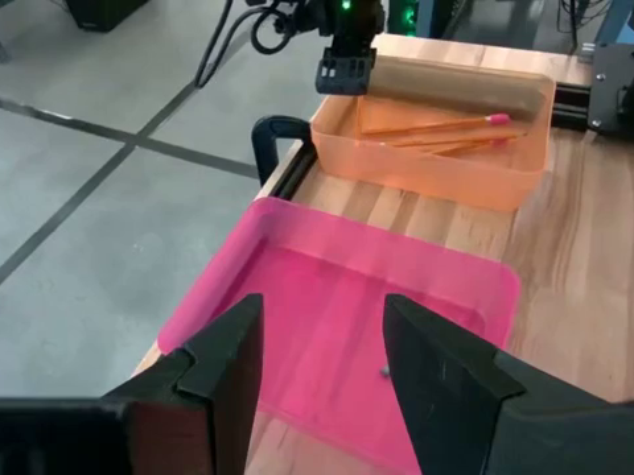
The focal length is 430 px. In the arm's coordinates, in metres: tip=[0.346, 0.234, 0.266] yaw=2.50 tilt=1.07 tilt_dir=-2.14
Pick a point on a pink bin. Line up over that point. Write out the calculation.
Pink bin: at (303, 297)
Going straight down, the gripper lands: below the image
Gap right in the image ≈ -0.036 m
Gap up in the image ≈ 0.187 m
Image right, in the arm's axes = (cos(yaw), sin(yaw)) = (cos(2.50), sin(2.50)) = (-0.801, 0.598)
Image up, in the arm's axes = (-sin(yaw), cos(yaw)) = (-0.598, -0.801)
Move = gap right × image right + gap up × image up = -0.036 × (-0.801, 0.598) + 0.187 × (-0.598, -0.801) = (-0.083, -0.171) m
New position = tip + move = (0.346, 0.234) + (-0.083, -0.171) = (0.263, 0.063) m
Length of the move = √((-0.083)² + (-0.171)²) = 0.190 m
Lined up already (within 0.02 m)? 0.190 ≥ 0.02, so no
